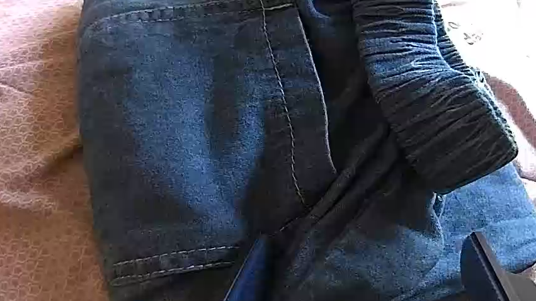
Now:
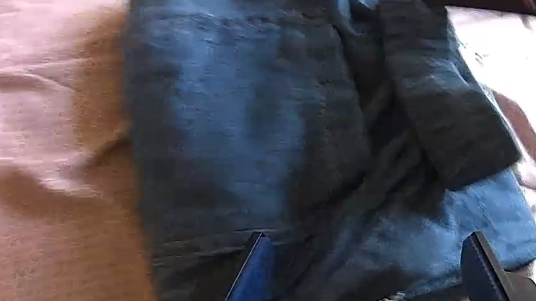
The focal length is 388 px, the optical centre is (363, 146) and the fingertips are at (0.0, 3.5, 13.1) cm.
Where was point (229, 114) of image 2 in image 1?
[185, 116]
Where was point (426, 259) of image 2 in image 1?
[409, 270]
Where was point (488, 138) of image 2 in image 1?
[476, 130]
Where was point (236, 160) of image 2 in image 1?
[193, 167]
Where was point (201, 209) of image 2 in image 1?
[157, 223]
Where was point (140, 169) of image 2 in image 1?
[94, 178]
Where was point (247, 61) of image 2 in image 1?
[204, 55]
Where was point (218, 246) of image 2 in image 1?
[176, 264]
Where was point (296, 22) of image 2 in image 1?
[257, 8]
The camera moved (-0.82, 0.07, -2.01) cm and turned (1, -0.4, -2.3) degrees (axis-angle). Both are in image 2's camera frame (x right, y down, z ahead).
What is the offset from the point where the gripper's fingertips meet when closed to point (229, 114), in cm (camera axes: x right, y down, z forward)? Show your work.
Same point in image 1: (185, 116)
Lens distortion: too large to triangulate
Depth ≈ 13.3 cm
Right of the camera ≈ -4.8 cm
Down from the camera ≈ -1.1 cm
Offset = (right, down, depth) - fingertips = (-4.8, -1.1, 13.3) - (0.0, 3.5, 13.1) = (-4.8, -4.6, 0.2) cm
Between the fingers? no
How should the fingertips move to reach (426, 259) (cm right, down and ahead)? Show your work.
Same point in image 1: (409, 270)
Lens distortion: small
Corrected for the turn = (409, 270) rotated by (-1, 0.4, 2.3) degrees = (407, 279)
Parallax in y = 279 - 259 = 20 px
Pixels from centre = 279 - 146 = 133 px
Depth = (focal length · move down - pixels from centre · move ahead) / parallax = (388 · 0.07 - 133 · (-2.01)) / 20 = (27.16 - (-267.33)) / 20 = 294.49 / 20 = 14.7 cm
Right of the camera ≈ 2.5 cm
Down from the camera ≈ 4.4 cm
Offset = (right, down, depth) - fingertips = (2.5, 4.4, 14.7) - (0.0, 3.5, 13.1) = (2.5, 0.9, 1.6) cm
Between the fingers? maybe
